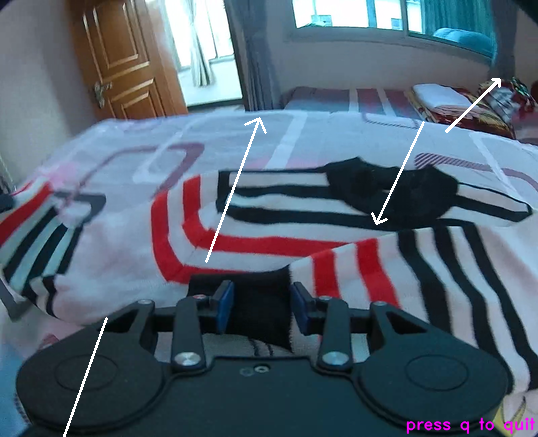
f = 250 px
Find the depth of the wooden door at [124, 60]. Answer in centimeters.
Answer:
The wooden door at [124, 60] sits about 135.1 cm away.
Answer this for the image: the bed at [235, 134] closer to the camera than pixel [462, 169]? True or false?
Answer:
False.
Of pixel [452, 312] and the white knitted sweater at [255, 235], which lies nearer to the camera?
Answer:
That would be pixel [452, 312].
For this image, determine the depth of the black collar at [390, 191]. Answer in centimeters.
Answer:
Close to 23.7 cm.
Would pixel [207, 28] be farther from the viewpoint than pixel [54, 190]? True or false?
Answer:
True.
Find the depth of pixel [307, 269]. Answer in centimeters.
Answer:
Somewhere near 17.2 cm.
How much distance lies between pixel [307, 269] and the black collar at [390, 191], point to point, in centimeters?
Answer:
Just about 13.8 cm.
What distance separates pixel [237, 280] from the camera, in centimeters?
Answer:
Around 17.6 cm.
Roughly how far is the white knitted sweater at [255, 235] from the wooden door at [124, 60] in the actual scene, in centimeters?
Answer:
Somewhere around 202.3 cm.
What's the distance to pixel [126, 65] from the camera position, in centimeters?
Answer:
About 138.8 cm from the camera.
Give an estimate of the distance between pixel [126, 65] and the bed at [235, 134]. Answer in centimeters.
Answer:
~178.6 cm
